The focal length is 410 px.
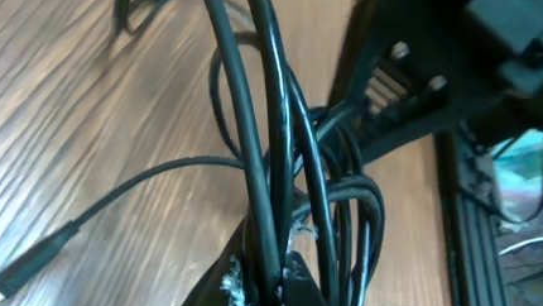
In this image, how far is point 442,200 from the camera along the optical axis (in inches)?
16.58

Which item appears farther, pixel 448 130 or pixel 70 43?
pixel 448 130

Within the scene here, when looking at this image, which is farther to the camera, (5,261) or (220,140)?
(220,140)

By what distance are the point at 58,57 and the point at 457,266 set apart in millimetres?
363

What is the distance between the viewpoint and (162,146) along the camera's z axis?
262mm

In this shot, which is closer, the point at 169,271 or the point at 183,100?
the point at 169,271

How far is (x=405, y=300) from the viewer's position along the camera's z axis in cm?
33.2

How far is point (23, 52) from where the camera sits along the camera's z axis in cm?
23.4

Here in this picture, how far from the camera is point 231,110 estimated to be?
0.309 metres

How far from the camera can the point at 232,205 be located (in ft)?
0.902

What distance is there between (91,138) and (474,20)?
0.203 metres

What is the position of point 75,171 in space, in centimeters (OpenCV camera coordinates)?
(-10.7, 1.0, 22.4)

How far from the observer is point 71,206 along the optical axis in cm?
21.5

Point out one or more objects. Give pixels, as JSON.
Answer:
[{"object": "cables", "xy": [269, 149]}]

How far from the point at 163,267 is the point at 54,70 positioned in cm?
13.2

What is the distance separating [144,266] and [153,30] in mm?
168

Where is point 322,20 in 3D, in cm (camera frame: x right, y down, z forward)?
(5.6, -14.5, 44.3)

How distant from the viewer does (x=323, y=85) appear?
1.286ft
